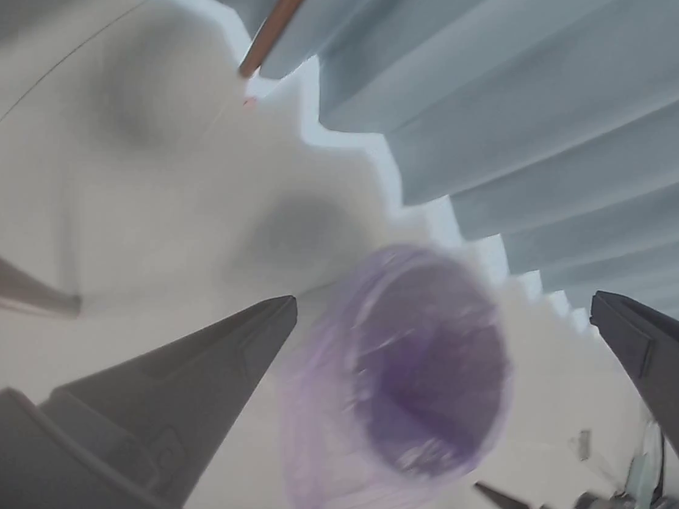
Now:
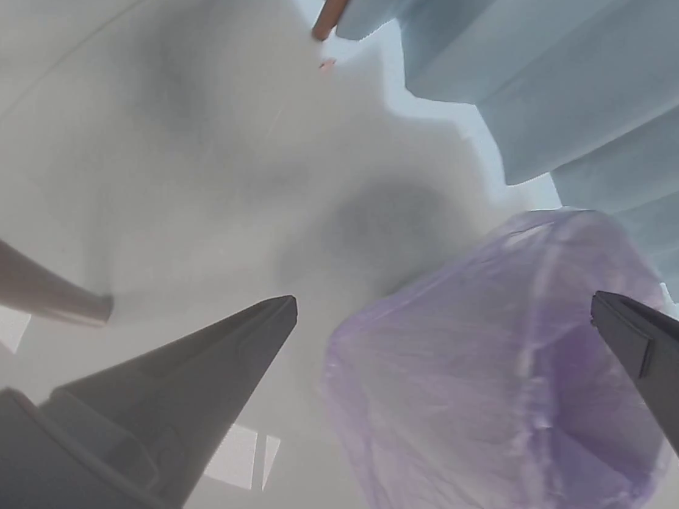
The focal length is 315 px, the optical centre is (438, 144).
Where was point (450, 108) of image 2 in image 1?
[360, 138]
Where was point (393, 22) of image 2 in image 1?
[313, 59]
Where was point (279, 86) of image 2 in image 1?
[211, 121]
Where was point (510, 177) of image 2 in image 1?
[407, 200]
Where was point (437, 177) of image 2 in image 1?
[343, 197]
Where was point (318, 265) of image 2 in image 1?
[241, 271]
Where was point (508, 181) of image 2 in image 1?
[405, 203]
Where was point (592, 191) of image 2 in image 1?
[482, 215]
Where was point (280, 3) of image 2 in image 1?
[212, 38]
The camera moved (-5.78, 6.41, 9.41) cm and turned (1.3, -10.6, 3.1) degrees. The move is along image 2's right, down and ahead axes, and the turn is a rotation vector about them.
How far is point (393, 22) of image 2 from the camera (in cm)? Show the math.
Match in image 1: (313, 59)
Lens distortion: too large to triangulate
Depth by eye ≈ 52.6 cm
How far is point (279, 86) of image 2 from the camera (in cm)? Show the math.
Match in image 1: (211, 121)
Lens distortion: too large to triangulate
Depth by eye ≈ 36.9 cm
